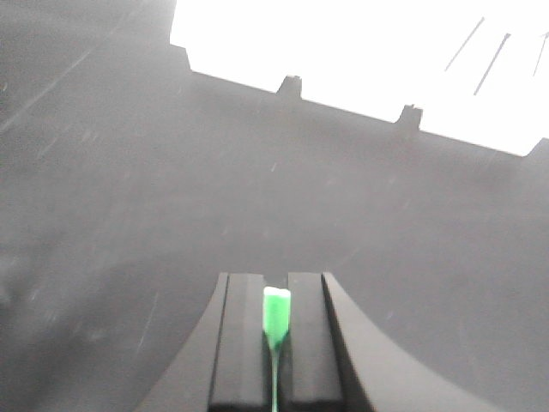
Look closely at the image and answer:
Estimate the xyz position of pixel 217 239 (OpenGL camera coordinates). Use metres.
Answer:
(-0.056, -0.047, -0.420)

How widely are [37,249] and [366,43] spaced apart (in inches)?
16.99

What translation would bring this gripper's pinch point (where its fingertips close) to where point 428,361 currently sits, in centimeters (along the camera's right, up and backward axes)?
(13.0, -11.3, -23.9)

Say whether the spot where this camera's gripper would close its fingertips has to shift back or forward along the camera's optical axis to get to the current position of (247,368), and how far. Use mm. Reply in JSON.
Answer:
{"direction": "back", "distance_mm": 40}

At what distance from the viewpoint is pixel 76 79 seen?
0.566m

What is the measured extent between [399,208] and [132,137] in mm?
316

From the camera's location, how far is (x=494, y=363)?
361 millimetres

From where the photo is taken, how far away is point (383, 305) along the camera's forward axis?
15.21 inches

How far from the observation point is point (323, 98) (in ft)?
1.786

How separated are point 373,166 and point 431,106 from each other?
93 mm

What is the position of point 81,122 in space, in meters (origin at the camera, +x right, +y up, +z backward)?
(-0.231, 0.084, -0.514)

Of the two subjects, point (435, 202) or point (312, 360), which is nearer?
point (312, 360)

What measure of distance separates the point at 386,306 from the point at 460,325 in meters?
0.066

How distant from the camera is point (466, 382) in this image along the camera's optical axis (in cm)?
35.1

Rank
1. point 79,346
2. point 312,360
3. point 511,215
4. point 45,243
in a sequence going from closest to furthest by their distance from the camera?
1. point 312,360
2. point 79,346
3. point 45,243
4. point 511,215

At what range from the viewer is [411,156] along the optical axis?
1.671 ft

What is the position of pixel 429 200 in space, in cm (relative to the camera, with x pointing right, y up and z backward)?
(17.1, -0.9, -46.8)

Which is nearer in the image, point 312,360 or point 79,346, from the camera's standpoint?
point 312,360

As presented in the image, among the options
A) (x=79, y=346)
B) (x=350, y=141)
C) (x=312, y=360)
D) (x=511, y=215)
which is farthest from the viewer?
(x=350, y=141)

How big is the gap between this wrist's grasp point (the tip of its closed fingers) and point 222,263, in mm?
290

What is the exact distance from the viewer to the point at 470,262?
0.422m

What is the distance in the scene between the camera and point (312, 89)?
0.543 m

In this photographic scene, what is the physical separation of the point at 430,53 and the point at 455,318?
285 mm

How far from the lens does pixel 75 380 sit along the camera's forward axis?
333 millimetres

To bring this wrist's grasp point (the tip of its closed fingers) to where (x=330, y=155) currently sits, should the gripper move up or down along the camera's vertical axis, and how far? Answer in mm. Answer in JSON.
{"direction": "up", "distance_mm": 73}

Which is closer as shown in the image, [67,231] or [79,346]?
[79,346]

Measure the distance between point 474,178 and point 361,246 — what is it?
0.175 metres
